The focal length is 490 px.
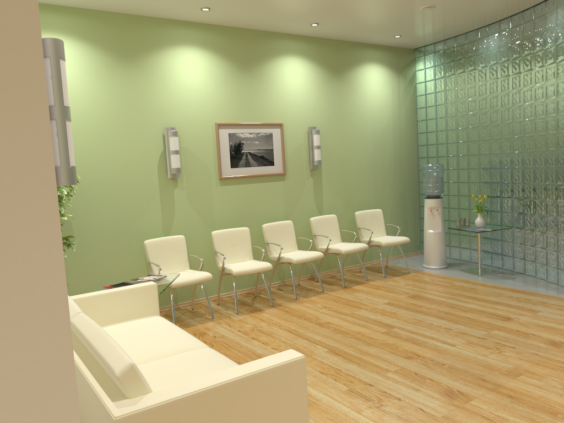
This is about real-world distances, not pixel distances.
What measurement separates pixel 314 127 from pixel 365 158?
43.3 inches

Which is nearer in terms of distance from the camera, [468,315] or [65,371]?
[65,371]

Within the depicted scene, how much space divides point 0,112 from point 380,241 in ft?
19.4

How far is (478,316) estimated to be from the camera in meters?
4.87

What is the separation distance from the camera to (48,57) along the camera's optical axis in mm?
1585

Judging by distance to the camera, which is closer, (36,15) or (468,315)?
(36,15)

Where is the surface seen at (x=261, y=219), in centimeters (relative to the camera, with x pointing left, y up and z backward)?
(26, -10, -641)

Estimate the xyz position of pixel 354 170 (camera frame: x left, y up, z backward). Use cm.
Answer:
(-109, 61, -728)

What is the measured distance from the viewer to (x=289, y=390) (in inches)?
86.9

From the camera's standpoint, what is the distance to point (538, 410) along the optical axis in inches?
120

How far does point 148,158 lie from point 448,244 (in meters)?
4.79

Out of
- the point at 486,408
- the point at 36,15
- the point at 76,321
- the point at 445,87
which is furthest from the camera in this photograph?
the point at 445,87

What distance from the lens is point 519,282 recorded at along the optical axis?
239 inches

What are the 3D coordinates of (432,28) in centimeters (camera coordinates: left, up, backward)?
(-205, 250, -668)

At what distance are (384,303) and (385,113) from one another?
3335 millimetres

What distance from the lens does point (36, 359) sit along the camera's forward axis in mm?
1227

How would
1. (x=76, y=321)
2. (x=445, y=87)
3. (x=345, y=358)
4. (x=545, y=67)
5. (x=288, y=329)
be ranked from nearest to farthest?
(x=76, y=321)
(x=345, y=358)
(x=288, y=329)
(x=545, y=67)
(x=445, y=87)

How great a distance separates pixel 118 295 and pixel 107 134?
87.8 inches

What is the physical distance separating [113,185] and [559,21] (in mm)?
5308

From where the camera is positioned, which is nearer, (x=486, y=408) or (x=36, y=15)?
(x=36, y=15)

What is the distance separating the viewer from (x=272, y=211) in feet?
21.3

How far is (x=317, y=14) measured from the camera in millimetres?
5740

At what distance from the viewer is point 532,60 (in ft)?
19.7
